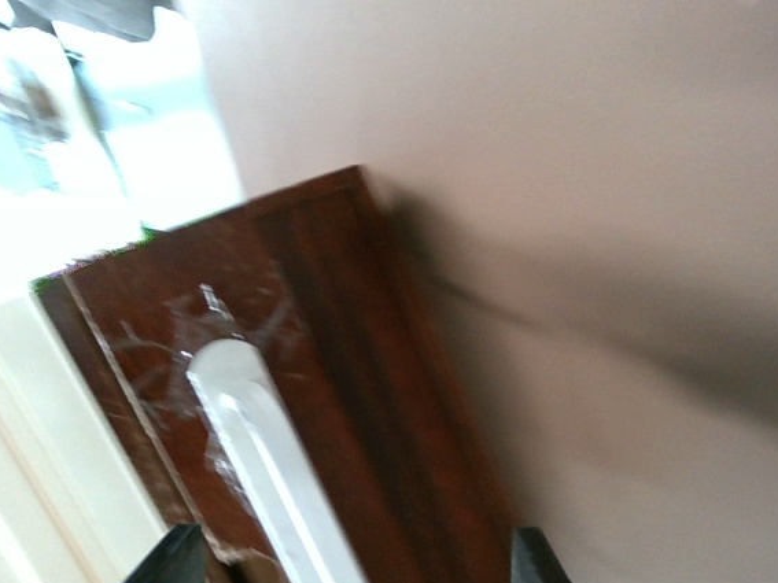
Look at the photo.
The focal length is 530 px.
Is the tool tip left of the long white bar handle near (266,453)? Return JSON.
Answer:
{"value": false}
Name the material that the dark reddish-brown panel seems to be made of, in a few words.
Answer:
Wood, or a wood-like finish
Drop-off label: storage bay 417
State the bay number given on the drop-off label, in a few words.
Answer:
Storage bay 417
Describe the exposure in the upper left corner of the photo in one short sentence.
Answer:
The upper left corner is very bright and overexposed.
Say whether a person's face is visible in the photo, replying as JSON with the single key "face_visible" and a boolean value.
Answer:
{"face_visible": false}
